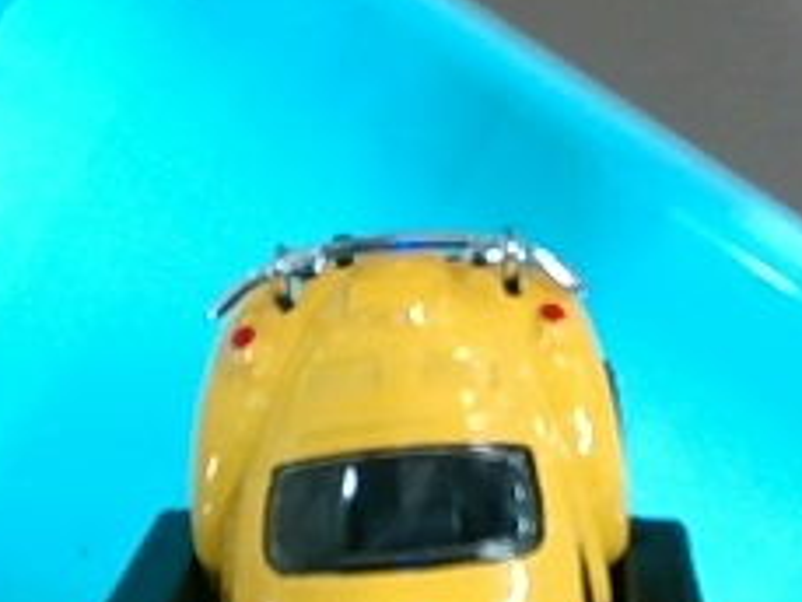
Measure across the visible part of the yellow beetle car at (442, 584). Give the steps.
True span ≈ 3.8 cm
Endpoints: (222, 584), (611, 584)
Apparent span = 611 − 222 = 389 px
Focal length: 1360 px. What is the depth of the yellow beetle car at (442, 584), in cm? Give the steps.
Depth = focal length × true span / apparent span = 1360 × 3.8 / 389 = 13.3 cm
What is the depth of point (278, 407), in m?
0.13
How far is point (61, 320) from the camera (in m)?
0.30
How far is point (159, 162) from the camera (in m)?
0.30
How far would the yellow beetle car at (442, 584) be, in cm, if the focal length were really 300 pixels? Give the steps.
Depth = focal length × true span / apparent span = 300 × 3.8 / 389 = 2.9 cm
